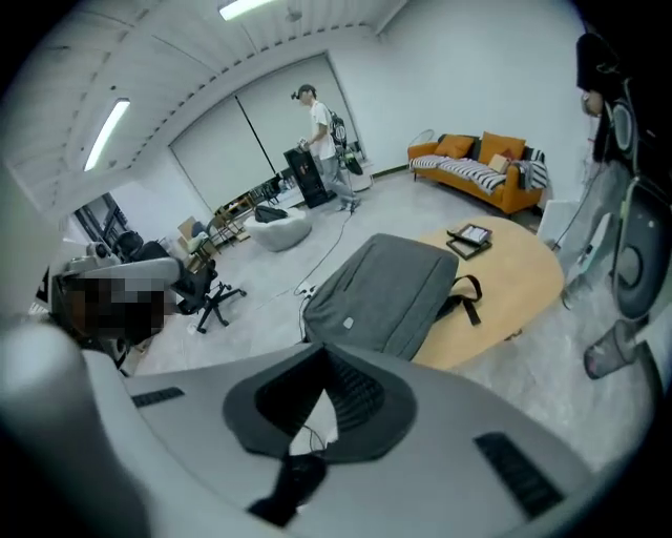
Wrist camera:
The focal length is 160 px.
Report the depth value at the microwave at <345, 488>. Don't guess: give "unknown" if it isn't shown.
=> unknown
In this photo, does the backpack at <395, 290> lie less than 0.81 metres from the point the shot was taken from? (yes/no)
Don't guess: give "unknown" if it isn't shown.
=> Yes
